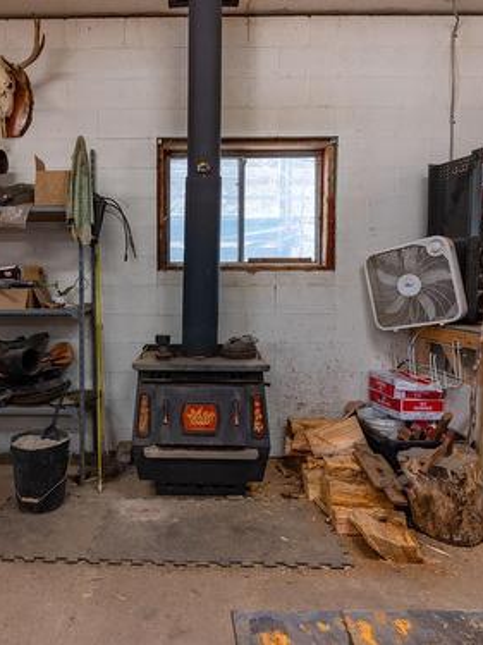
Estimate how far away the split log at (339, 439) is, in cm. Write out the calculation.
Edges: (308, 445), (362, 430)
Actual size: about 31.3 cm
Apparent size = sqrt((362 - 308)^2 + (445 - 430)^2) = 56 px
Focal length: about 480 px
Distance = focal length * actual size / apparent size = 480 * 31.3 / 56 = 268.3 cm
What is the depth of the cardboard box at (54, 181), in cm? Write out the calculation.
Edges: (37, 156), (37, 206)
Actual size: about 28.0 cm
Apparent size = 206 - 156 = 50 px
Distance = focal length * actual size / apparent size = 480 * 28.0 / 50 = 268.8 cm
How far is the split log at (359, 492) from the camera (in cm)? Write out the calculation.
Edges: (320, 496), (390, 502)
Actual size: about 33.8 cm
Apparent size = sqrt((390 - 320)^2 + (502 - 496)^2) = 70 px
Distance = focal length * actual size / apparent size = 480 * 33.8 / 70 = 231.8 cm
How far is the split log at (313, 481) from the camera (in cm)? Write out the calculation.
Edges: (312, 467), (309, 500)
Actual size: about 18.2 cm
Apparent size = sqrt((312 - 309)^2 + (500 - 467)^2) = 33 px
Distance = focal length * actual size / apparent size = 480 * 18.2 / 33 = 264.7 cm
